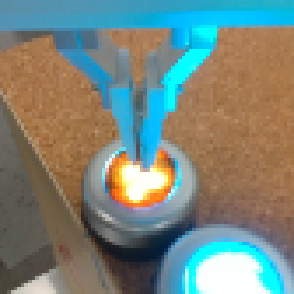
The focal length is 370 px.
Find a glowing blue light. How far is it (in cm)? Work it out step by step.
Position in the image: (225, 267)
Edges: (187, 267), (274, 267)
Span in the image = 274 - 187 = 87 px
True span ≈ 4.0 cm
Distance from the camera = focal length · true span / span in the image = 370 · 4.0 / 87 = 17.0 cm
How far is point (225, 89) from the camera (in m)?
0.315
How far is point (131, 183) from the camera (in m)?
0.199
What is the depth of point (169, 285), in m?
0.167
